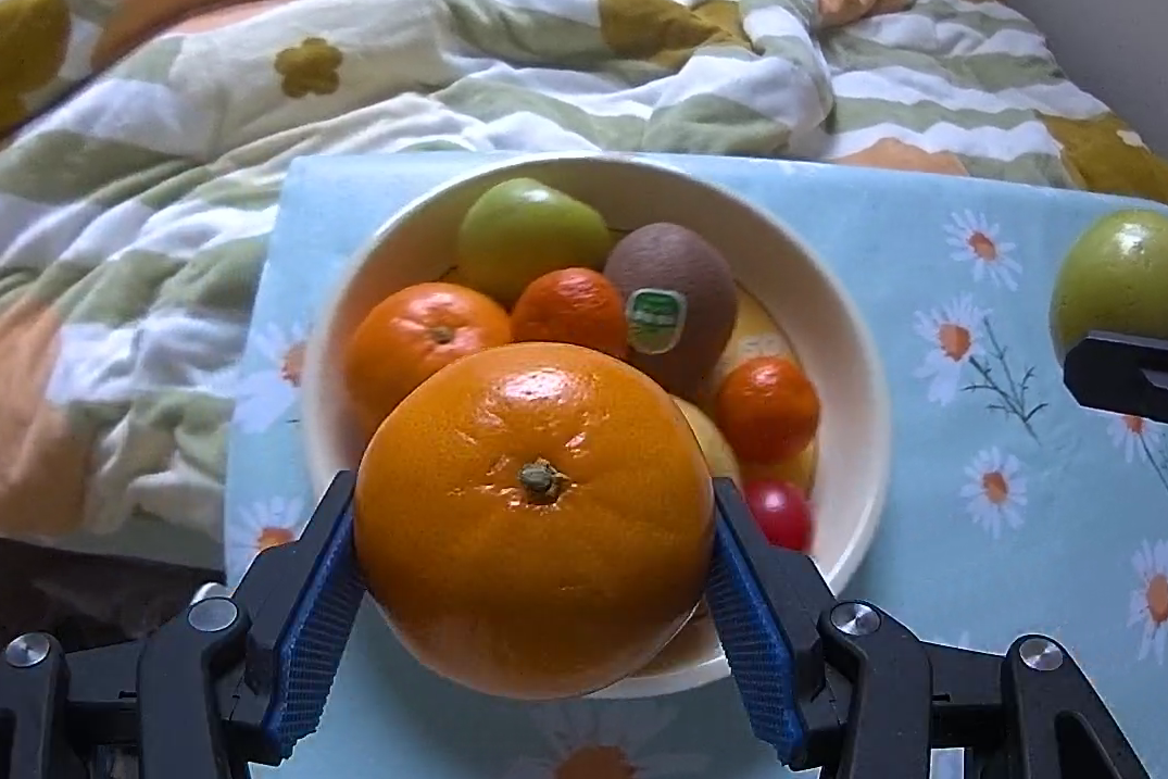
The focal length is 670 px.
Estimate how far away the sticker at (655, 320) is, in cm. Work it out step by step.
Actual size ≈ 2.1 cm
Edge pixels: (655, 288), (655, 355)
Apparent size = 355 - 288 = 67 px
Depth = focal length · actual size / apparent size = 670 · 2.1 / 67 = 21.0 cm
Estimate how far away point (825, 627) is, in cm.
7.3
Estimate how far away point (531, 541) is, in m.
0.08
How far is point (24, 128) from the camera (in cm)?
53.2
